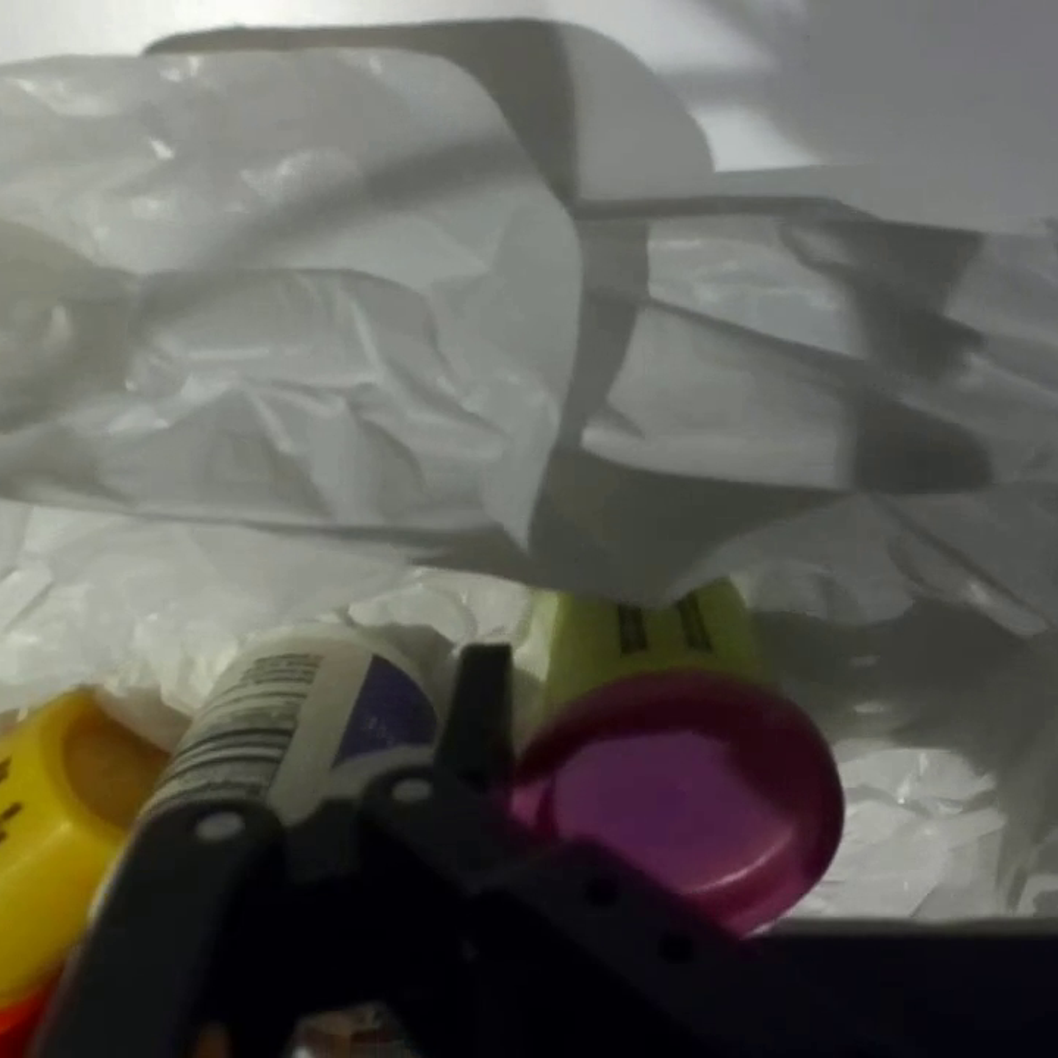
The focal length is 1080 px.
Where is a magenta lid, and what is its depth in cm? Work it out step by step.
Location: (679, 773)
Endpoints: (557, 716), (834, 851)
Apparent size = √((834 - 557)² + (851 - 716)²) = 308 px
True size ≈ 4.6 cm
Distance from the camera = focal length × true size / apparent size = 1080 × 4.6 / 308 = 16.1 cm
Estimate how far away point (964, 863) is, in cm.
22.8
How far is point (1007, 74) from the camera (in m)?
0.163
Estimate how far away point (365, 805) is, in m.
0.112
